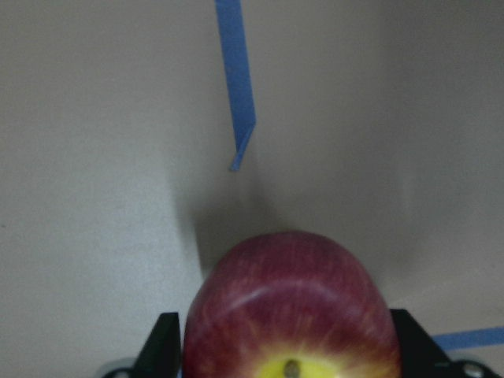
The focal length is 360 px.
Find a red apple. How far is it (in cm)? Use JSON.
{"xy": [289, 306], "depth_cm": 11.5}
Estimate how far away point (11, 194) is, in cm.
15.7
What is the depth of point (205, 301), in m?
0.125
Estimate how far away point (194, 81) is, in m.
0.147
